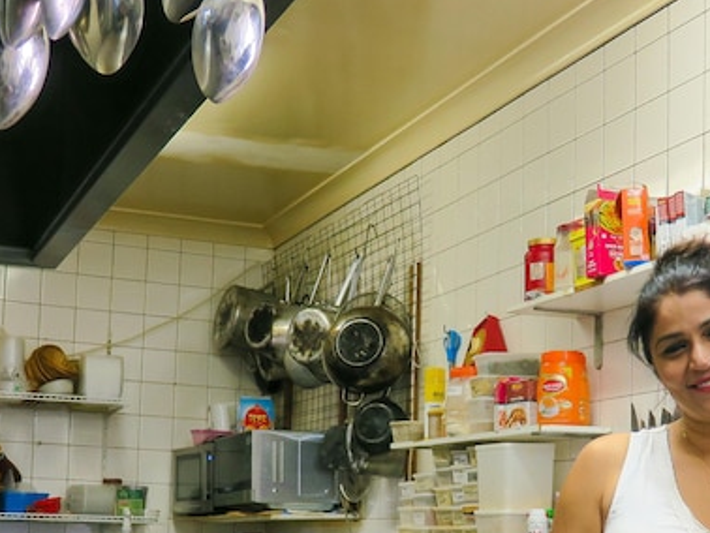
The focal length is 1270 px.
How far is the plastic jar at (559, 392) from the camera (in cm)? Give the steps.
Opposite edges: (563, 349), (563, 426)
True span ~ 19.9 cm
Span in the image = 426 - 349 = 77 px
Depth = focal length * true span / span in the image = 1270 * 19.9 / 77 = 328.2 cm
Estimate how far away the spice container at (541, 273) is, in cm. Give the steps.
Opposite edges: (538, 237), (537, 298)
True span ~ 16.2 cm
Span in the image = sqrt((538 - 537)**2 + (298 - 237)**2) = 61 px
Depth = focal length * true span / span in the image = 1270 * 16.2 / 61 = 337.3 cm
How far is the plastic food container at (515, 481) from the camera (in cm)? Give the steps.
Opposite edges: (476, 478), (554, 478)
True span ~ 21.5 cm
Span in the image = 554 - 476 = 78 px
Depth = focal length * true span / span in the image = 1270 * 21.5 / 78 = 350.1 cm
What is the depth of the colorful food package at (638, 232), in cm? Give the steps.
Opposite edges: (633, 187), (639, 265)
True span ~ 18.8 cm
Span in the image = sqrt((639 - 633)**2 + (265 - 187)**2) = 78 px
Depth = focal length * true span / span in the image = 1270 * 18.8 / 78 = 306.1 cm
